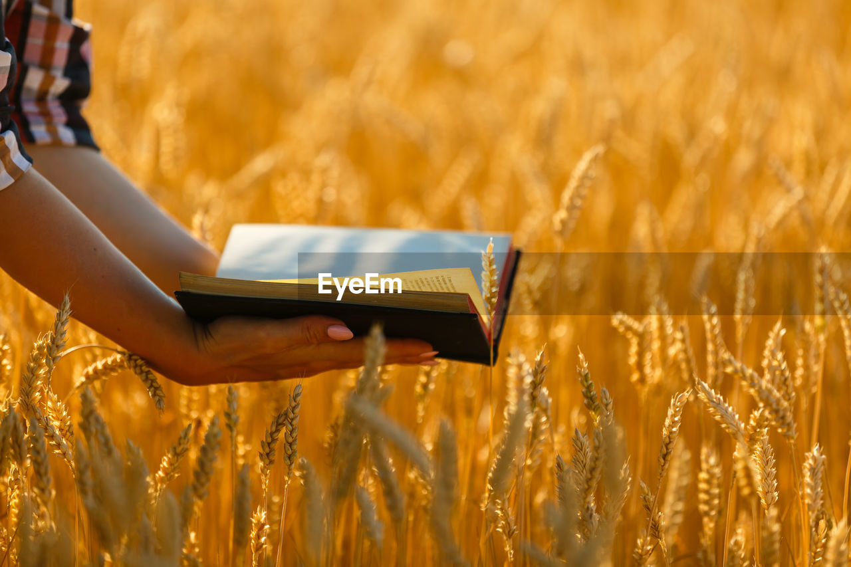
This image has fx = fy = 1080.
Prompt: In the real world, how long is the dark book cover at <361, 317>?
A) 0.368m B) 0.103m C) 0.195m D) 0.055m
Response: C

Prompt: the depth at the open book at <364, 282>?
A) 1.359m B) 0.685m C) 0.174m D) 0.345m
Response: B

